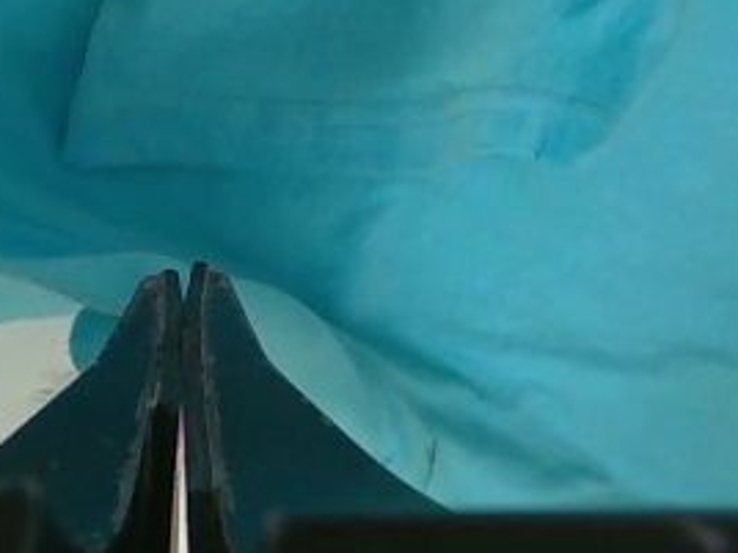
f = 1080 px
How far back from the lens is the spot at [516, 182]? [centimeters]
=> 33.1
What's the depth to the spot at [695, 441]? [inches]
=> 16.6
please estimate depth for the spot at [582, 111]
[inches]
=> 12.6
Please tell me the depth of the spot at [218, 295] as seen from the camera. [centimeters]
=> 13.7
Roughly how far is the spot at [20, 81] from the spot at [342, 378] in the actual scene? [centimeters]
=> 12.8
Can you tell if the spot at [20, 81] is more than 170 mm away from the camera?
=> yes
